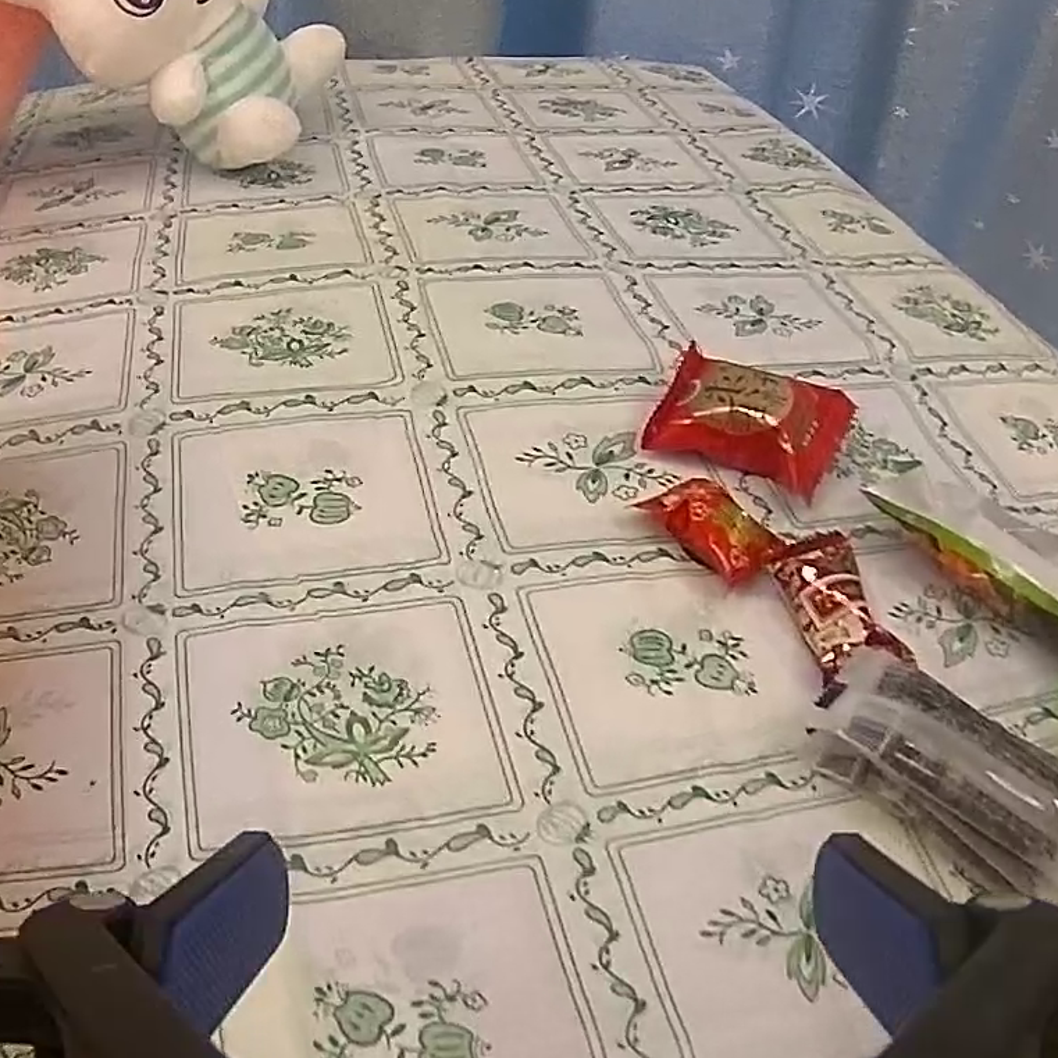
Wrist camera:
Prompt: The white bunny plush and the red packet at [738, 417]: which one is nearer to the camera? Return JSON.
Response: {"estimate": "red packet"}

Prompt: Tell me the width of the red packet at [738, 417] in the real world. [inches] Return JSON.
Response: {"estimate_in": 1.4}

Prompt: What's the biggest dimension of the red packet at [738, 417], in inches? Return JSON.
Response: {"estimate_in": 2.5}

